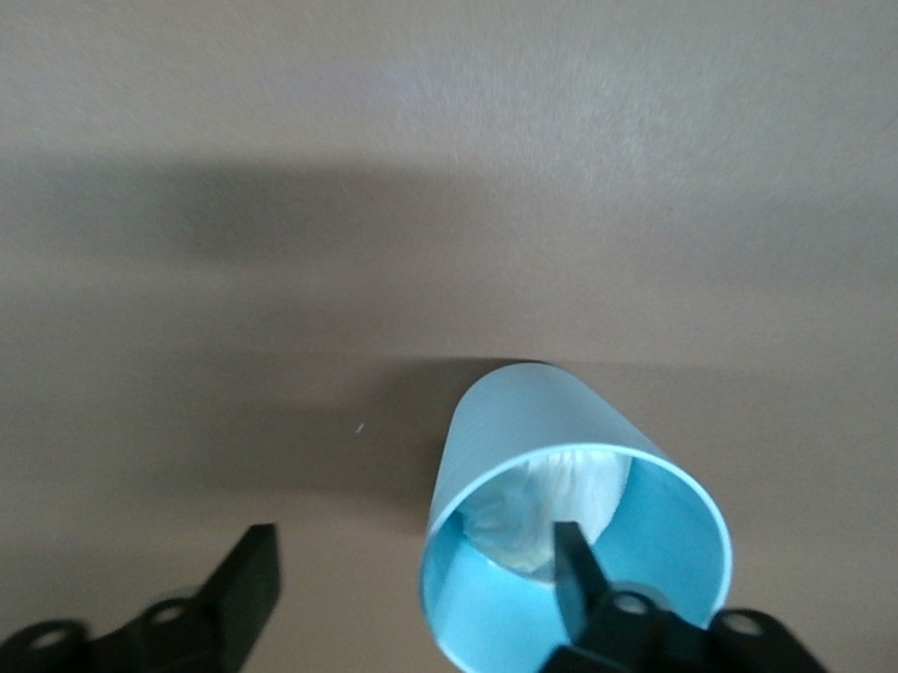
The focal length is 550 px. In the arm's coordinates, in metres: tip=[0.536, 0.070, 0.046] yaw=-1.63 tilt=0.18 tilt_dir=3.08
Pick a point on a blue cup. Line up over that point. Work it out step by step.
Blue cup: at (494, 620)
Going straight down, the gripper lands at: (416, 536)
Offset right in the picture ~ 0.023 m
Offset up in the picture ~ -0.022 m
Picture right, in the arm's axes = (cos(yaw), sin(yaw)) = (cos(-1.63), sin(-1.63)) = (-0.059, -0.998)
Picture up, in the arm's axes = (-sin(yaw), cos(yaw)) = (0.998, -0.059)
Move = offset right * picture right + offset up * picture up = 0.023 * (-0.059, -0.998) + (-0.022) * (0.998, -0.059) = (-0.023, -0.022) m
Target = tip + move = (0.536, 0.070) + (-0.023, -0.022) = (0.513, 0.048) m
Length of the move = sqrt((-0.023)**2 + (-0.022)**2) = 0.032 m
Lined up before the move (within 0.02 m)? 0.032 >= 0.02, so no
